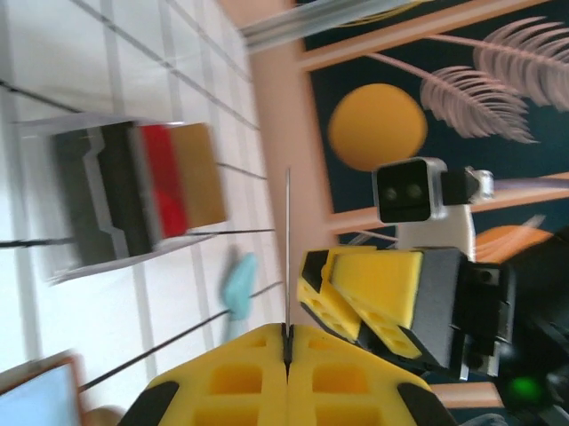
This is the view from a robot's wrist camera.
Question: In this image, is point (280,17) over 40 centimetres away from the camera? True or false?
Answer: true

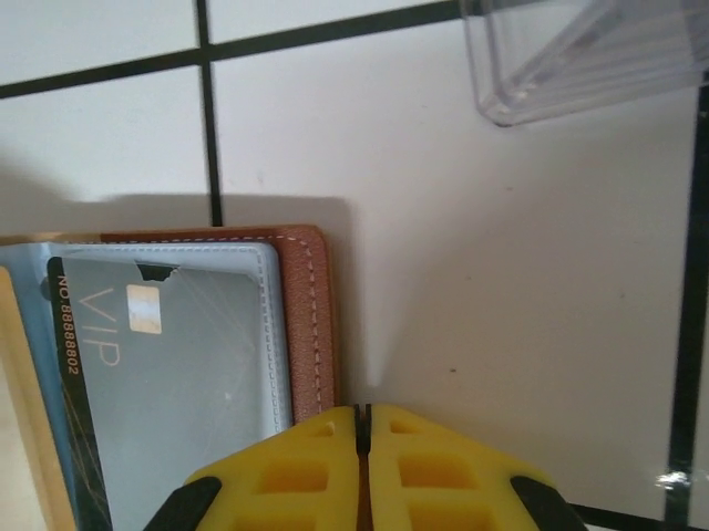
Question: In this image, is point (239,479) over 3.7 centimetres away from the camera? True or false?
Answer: true

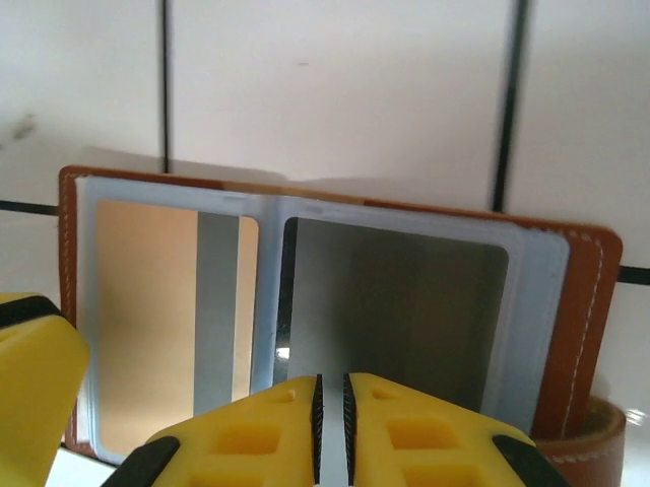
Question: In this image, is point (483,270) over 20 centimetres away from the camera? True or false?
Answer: false

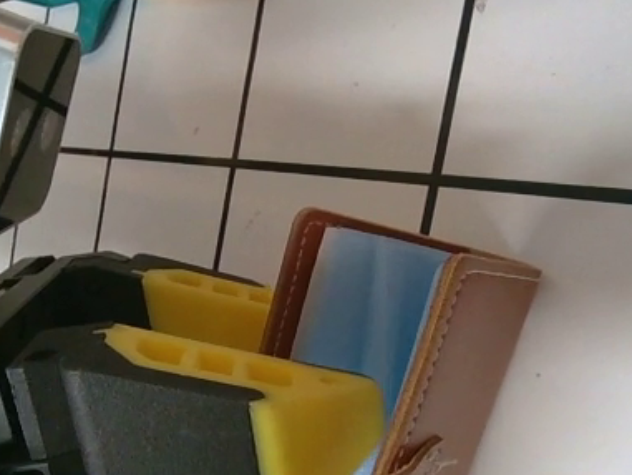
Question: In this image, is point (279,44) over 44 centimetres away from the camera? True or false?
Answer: false

